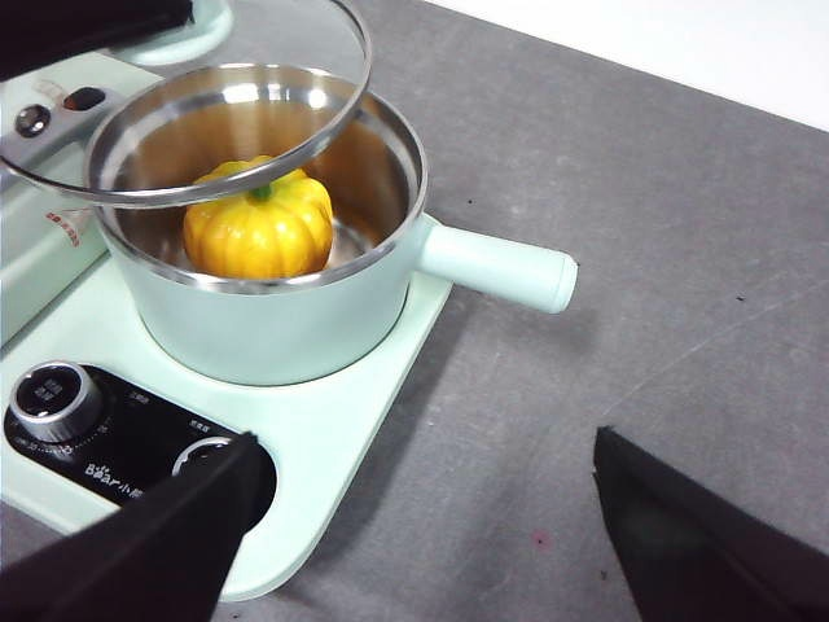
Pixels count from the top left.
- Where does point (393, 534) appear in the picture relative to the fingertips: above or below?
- Below.
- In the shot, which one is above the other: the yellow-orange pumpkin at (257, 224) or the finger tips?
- The yellow-orange pumpkin at (257, 224).
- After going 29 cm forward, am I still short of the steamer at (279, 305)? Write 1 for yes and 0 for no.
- 0
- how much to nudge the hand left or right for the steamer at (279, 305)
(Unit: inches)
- 2.5 in left.
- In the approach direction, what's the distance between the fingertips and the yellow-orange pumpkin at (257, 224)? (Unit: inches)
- Approximately 7.5 in.
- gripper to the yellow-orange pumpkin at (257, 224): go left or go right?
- Left.
